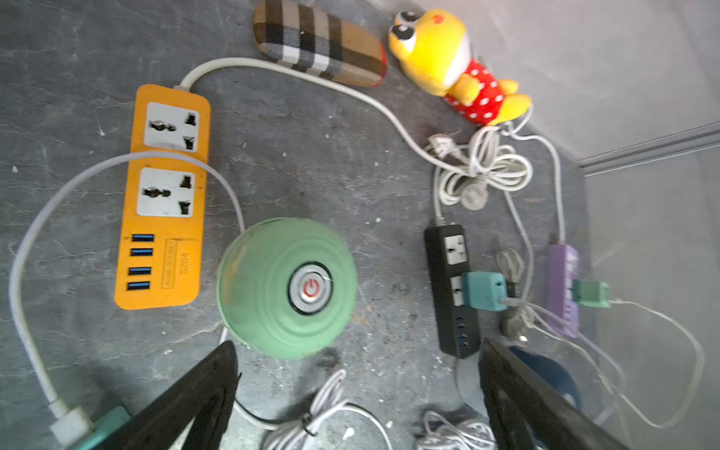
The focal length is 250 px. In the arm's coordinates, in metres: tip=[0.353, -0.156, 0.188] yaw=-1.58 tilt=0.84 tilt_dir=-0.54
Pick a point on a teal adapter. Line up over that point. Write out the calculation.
Teal adapter: at (483, 285)
Spot straight below the gripper: (308, 330)
Offset right in the image: about 0.233 m
Offset up in the image: about 0.019 m
Image right, in the arm's axes = (cos(yaw), sin(yaw)) = (cos(-1.58), sin(-1.58)) = (-0.009, -1.000)
Image up, in the arm's axes = (-sin(yaw), cos(yaw)) = (1.000, -0.009)
Move = offset right * image right + offset up * image up = 0.233 * (-0.009, -1.000) + 0.019 * (1.000, -0.009) = (0.017, -0.233) m
Goal = tip + move = (0.353, -0.156) + (0.017, -0.233) = (0.370, -0.389) m
Distance to move = sqrt(0.017^2 + (-0.233)^2) = 0.234 m
Lined up already (within 0.02 m)? 0.234 >= 0.02, so no
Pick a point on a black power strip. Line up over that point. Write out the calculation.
Black power strip: at (456, 317)
Spot straight below the gripper: (308, 330)
Offset right in the image: about 0.224 m
Offset up in the image: about -0.019 m, after correcting for the viewing angle (in raw pixels, the point is above the landing spot)
Image right, in the arm's axes = (cos(yaw), sin(yaw)) = (cos(-1.58), sin(-1.58)) = (-0.009, -1.000)
Image up, in the arm's axes = (-sin(yaw), cos(yaw)) = (1.000, -0.009)
Move = offset right * image right + offset up * image up = 0.224 * (-0.009, -1.000) + (-0.019) * (1.000, -0.009) = (-0.021, -0.224) m
Goal = tip + move = (0.353, -0.156) + (-0.021, -0.224) = (0.332, -0.380) m
Distance to move = sqrt((-0.021)^2 + (-0.224)^2) = 0.225 m
Lined up already (within 0.02 m)? 0.225 >= 0.02, so no
